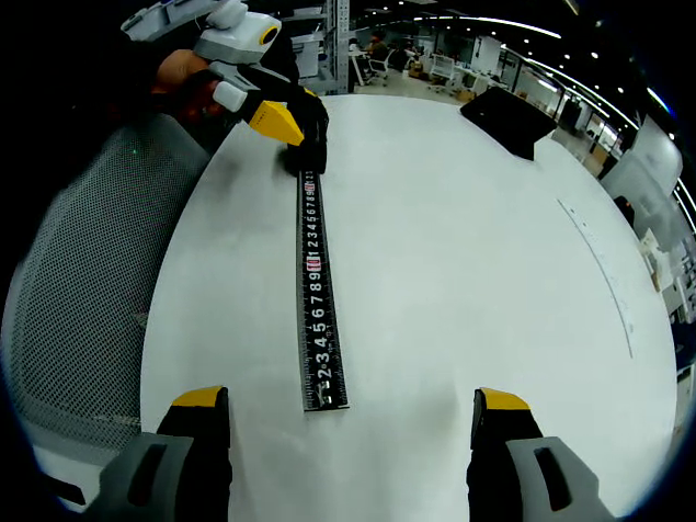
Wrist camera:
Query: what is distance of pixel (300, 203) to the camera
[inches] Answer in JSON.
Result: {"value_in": 8.4}
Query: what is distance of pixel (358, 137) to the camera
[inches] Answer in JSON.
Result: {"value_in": 12.2}
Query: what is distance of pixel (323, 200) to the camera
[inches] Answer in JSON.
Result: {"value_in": 8.8}
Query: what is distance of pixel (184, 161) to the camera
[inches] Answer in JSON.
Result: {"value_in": 10.9}
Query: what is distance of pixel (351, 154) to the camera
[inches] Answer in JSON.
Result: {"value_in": 11.0}
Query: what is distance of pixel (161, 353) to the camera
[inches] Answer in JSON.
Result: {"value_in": 5.2}
